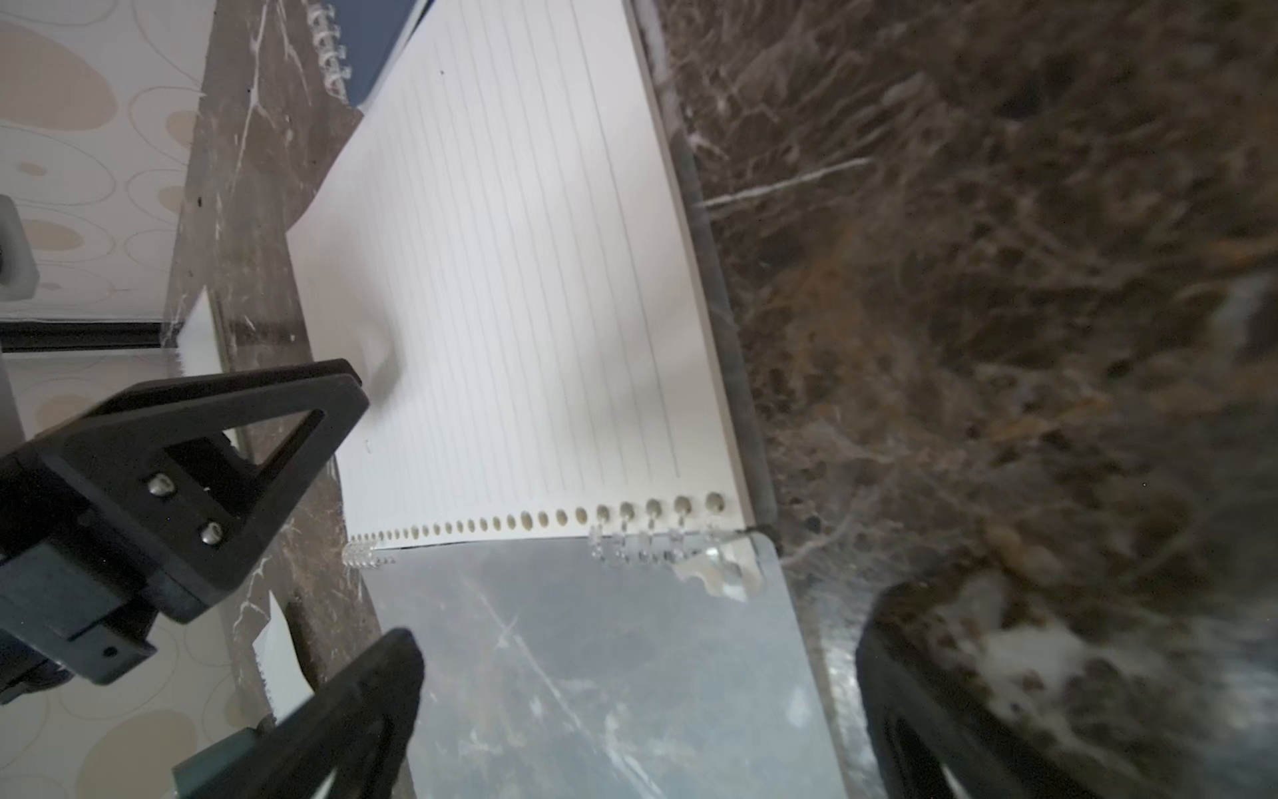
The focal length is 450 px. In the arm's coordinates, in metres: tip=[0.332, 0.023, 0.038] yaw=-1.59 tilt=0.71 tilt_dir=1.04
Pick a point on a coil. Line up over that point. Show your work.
Coil: at (644, 540)
Spot straight below the gripper: (709, 585)
Error right in the picture ≈ -0.022 m
Error up in the picture ≈ 0.006 m
Picture right, in the arm's axes = (cos(yaw), sin(yaw)) = (cos(-1.59), sin(-1.59)) = (-0.019, -1.000)
Picture up, in the arm's axes = (-sin(yaw), cos(yaw)) = (1.000, -0.019)
Move = error right × picture right + error up × picture up = -0.022 × (-0.019, -1.000) + 0.006 × (1.000, -0.019) = (0.006, 0.022) m
New position = tip + move = (0.332, 0.023) + (0.006, 0.022) = (0.338, 0.045) m
Length of the move = √(0.006² + 0.022²) = 0.023 m
Lined up to begin with (within 0.02 m)? 0.023 ≥ 0.02, so no
